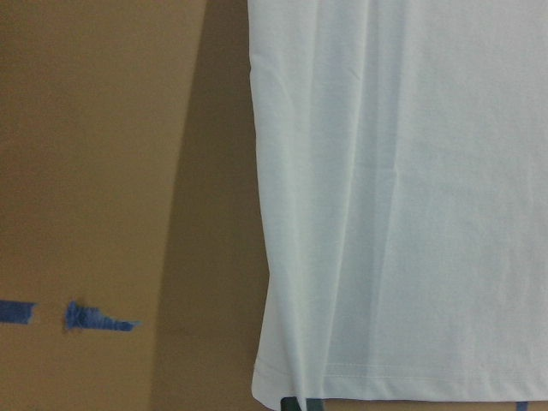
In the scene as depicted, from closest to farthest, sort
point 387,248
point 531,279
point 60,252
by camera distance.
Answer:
point 60,252 < point 387,248 < point 531,279

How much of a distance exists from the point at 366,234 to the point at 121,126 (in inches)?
5.98

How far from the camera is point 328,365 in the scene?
0.23 meters

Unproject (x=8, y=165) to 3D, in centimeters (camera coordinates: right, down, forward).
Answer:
(-12.7, -2.0, 18.9)

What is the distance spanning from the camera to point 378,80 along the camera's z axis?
253mm

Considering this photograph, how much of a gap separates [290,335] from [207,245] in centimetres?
6.9

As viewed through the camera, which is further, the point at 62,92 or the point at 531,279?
the point at 531,279

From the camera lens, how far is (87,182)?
0.652 ft

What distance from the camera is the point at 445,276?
0.26 meters

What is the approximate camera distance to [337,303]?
23.4 cm

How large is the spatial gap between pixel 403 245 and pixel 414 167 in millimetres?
51

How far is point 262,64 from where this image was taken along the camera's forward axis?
211mm

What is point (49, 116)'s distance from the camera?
196 mm

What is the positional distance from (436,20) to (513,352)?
0.23m

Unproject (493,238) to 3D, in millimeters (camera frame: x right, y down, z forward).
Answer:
(149, 21, 271)

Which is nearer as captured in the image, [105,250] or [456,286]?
[105,250]

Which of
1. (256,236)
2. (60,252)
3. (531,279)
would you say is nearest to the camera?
(60,252)

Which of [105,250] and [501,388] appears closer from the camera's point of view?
[105,250]

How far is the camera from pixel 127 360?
0.20 meters

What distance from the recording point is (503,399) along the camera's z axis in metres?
0.26

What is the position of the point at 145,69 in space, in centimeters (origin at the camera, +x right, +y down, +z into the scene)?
(-6.9, -7.3, 21.1)

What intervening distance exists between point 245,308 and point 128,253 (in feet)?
0.22

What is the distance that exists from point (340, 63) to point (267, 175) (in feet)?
0.31
